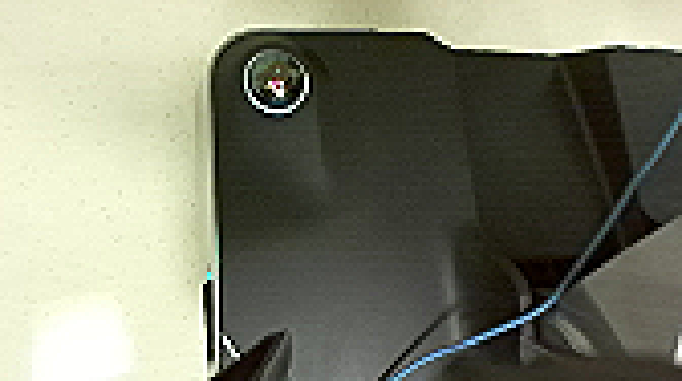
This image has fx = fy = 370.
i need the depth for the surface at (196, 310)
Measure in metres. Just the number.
0.541

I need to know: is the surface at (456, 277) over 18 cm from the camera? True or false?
true

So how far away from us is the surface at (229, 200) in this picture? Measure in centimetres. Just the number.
28.6

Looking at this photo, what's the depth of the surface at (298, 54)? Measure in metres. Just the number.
0.308

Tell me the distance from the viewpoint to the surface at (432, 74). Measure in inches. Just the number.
13.4

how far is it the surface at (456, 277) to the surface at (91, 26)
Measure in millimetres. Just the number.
607

